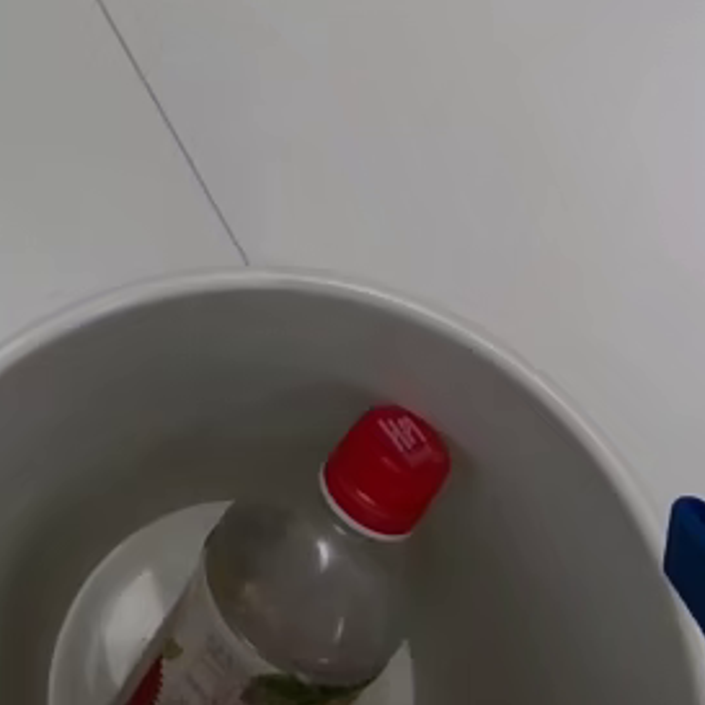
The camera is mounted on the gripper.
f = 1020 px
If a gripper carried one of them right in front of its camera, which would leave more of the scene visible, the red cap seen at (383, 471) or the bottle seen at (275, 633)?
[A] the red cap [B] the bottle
[A]
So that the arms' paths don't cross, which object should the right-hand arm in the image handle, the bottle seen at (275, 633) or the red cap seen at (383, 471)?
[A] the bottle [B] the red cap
[B]
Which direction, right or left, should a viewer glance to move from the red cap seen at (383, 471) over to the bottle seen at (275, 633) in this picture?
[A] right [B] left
[B]
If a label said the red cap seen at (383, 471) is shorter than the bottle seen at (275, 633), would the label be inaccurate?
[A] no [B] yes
[A]
